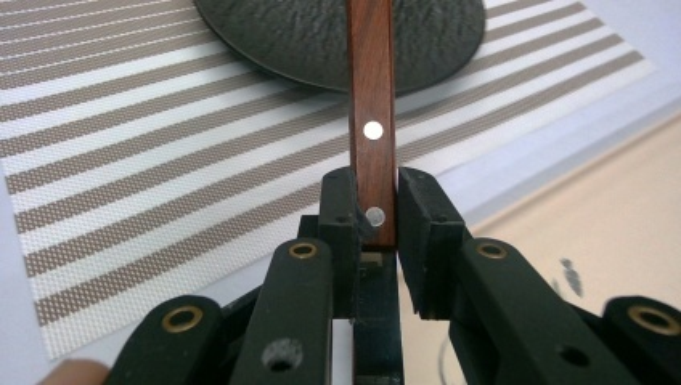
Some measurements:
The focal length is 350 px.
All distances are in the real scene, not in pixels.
[INFO] Euclidean pixel column 138, row 243–pixel column 630, row 77: 38 centimetres
[INFO] sensor-to-pixel column 534, row 109 distance: 25 centimetres
[INFO] pixel column 172, row 284/pixel column 484, row 85 closer to camera: Pixel column 172, row 284
[INFO] pixel column 630, row 77 vs pixel column 138, row 243 farther: Pixel column 630, row 77
[INFO] which nearer pixel column 648, row 138 or pixel column 82, row 210: Pixel column 82, row 210
[INFO] 3D dist pixel column 648, row 138 to pixel column 534, row 109: 8 centimetres
